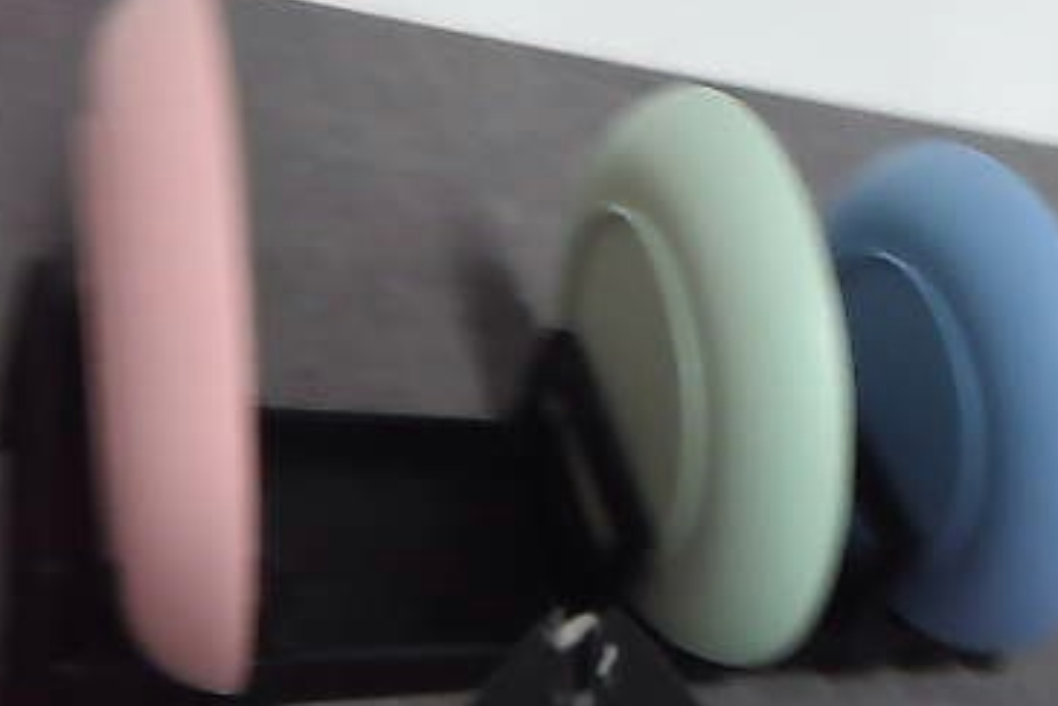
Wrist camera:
How far does the green plate at (699, 294) extend at its longest, in inches? Number only.
7.3
At what distance from the camera does the green plate at (699, 294) appear, in inches? Number only.
15.1
